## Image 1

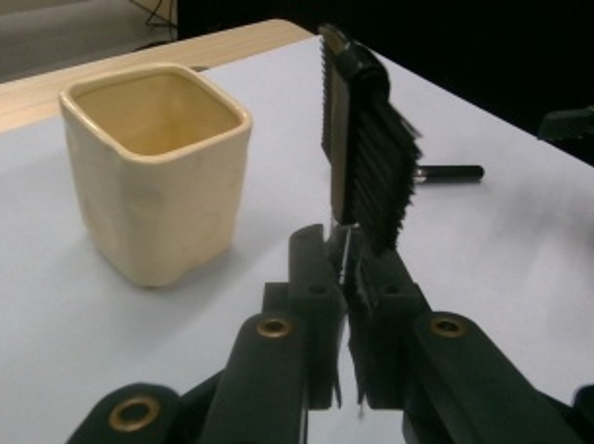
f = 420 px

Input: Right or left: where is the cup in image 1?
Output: left
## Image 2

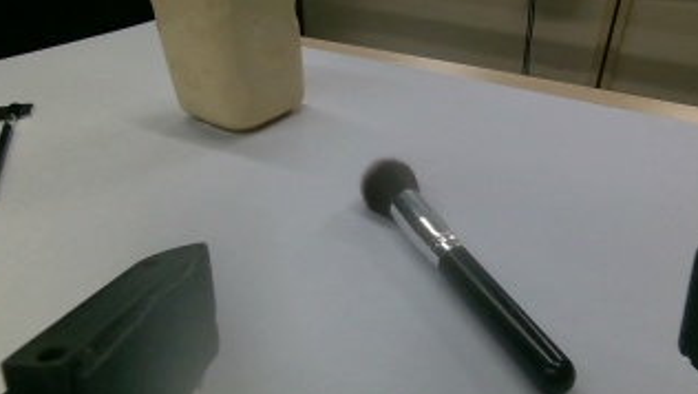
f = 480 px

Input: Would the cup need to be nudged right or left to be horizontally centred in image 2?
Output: right
